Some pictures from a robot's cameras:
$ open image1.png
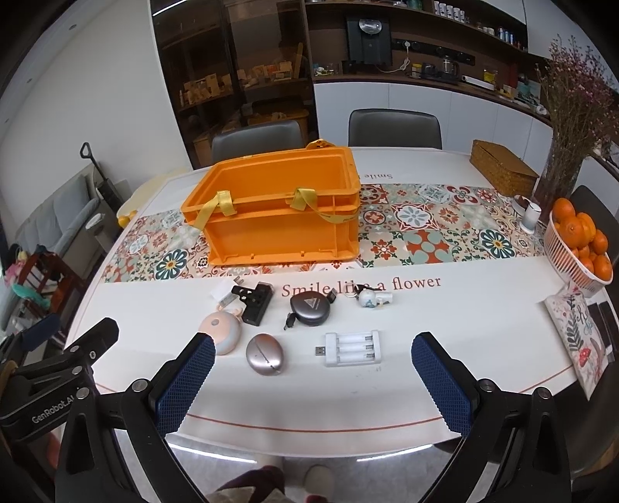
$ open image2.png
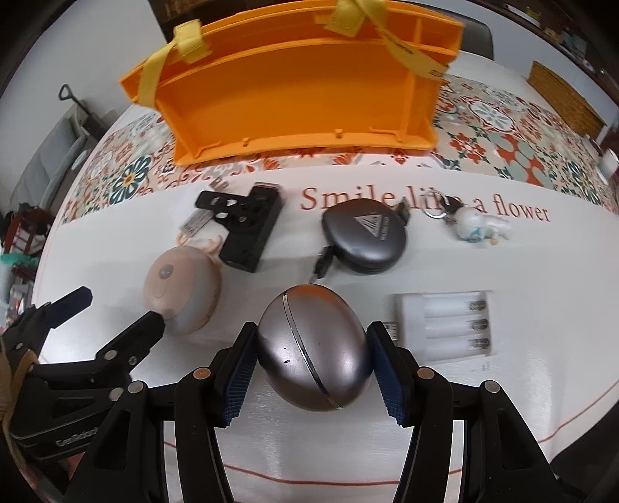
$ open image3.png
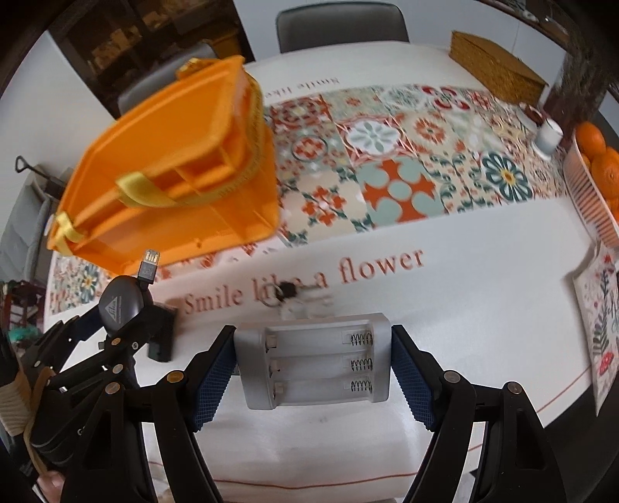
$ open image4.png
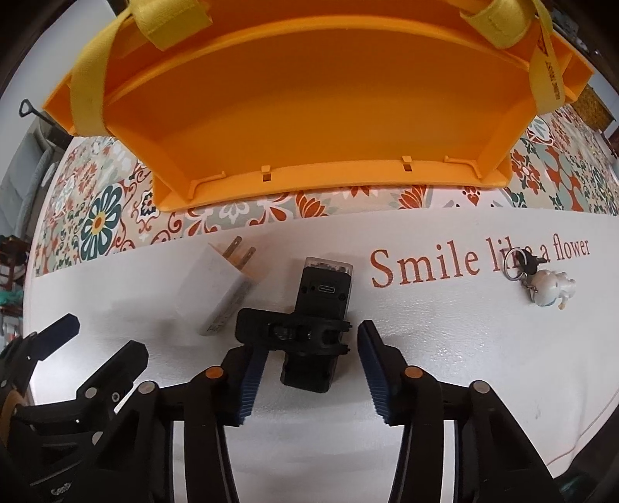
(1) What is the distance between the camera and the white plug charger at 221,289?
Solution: 129 millimetres or so.
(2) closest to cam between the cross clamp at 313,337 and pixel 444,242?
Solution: The cross clamp at 313,337 is closer to the camera.
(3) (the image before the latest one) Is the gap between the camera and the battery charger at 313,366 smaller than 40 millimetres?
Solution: no
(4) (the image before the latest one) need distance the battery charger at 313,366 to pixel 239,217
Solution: Around 173 millimetres, point to point.
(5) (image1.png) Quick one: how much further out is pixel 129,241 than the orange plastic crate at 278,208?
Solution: 228 millimetres.
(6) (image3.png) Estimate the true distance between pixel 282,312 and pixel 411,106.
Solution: The distance is about 379 millimetres.
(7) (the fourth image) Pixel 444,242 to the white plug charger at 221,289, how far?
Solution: It comes to 146 millimetres.
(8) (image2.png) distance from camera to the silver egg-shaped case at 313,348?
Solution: Depth: 94 millimetres.
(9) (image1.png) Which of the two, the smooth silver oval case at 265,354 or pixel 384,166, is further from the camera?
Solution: That would be pixel 384,166.
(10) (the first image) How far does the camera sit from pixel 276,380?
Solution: Estimated at 300 millimetres.
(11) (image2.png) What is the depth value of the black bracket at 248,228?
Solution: The camera is 166 millimetres from the black bracket at 248,228.
